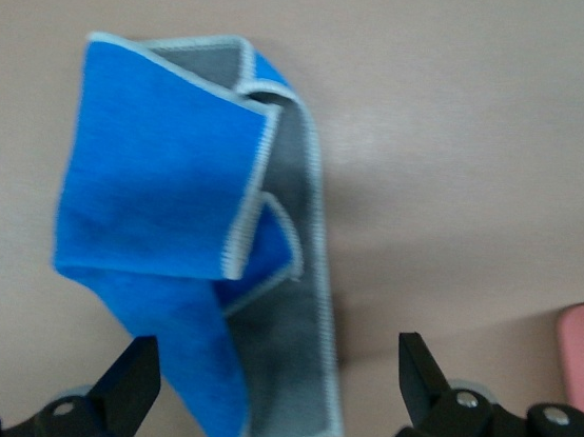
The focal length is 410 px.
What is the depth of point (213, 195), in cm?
19.5
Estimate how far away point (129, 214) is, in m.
0.18
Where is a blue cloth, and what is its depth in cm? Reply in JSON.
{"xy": [172, 229], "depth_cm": 17.5}
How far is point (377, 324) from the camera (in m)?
0.23
